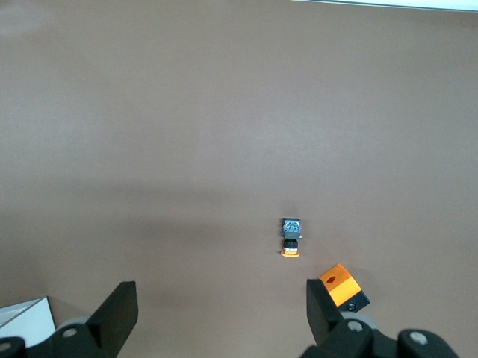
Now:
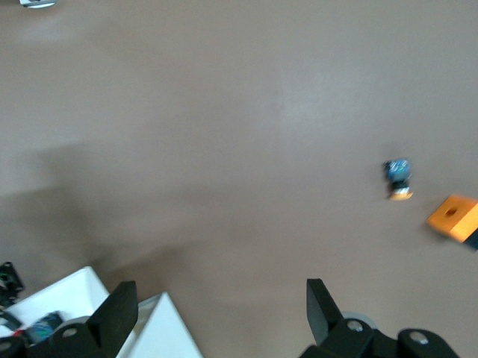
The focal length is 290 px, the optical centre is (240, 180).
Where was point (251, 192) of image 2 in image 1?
[151, 218]
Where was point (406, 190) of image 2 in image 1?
[295, 249]
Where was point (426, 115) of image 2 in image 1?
[329, 183]
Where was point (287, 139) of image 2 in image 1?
[195, 176]
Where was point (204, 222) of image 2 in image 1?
[100, 236]
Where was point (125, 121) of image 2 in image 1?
[46, 124]
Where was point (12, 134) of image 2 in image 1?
out of view
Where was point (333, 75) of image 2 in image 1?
[249, 126]
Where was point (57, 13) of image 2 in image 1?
[2, 7]
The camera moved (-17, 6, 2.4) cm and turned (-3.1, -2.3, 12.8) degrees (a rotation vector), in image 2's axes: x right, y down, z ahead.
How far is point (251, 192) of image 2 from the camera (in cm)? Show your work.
Same point in image 1: (151, 218)
Lens distortion: small
Without the rotation = (151, 218) rotated by (3.1, 2.3, -12.8) degrees = (173, 219)
Parallax in x = 173 - 251 = -78 px
Pixels from centre = 173 - 240 = -67 px
Depth = (focal length * move right - pixels from centre * move ahead) / parallax = (290 * (-17) - (-67) * 2.4) / (-78) = (-4930 - (-160.8)) / (-78) = -4769.2 / (-78) = 61.1 cm
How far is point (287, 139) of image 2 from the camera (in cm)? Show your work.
Same point in image 1: (195, 176)
Lens distortion: small
Without the rotation = (195, 176) rotated by (3.1, 2.3, -12.8) degrees = (205, 169)
Parallax in x = 205 - 287 = -82 px
Pixels from centre = 205 - 240 = -35 px
Depth = (focal length * move right - pixels from centre * move ahead) / parallax = (290 * (-17) - (-35) * 2.4) / (-82) = (-4930 - (-84)) / (-82) = -4846 / (-82) = 59.1 cm
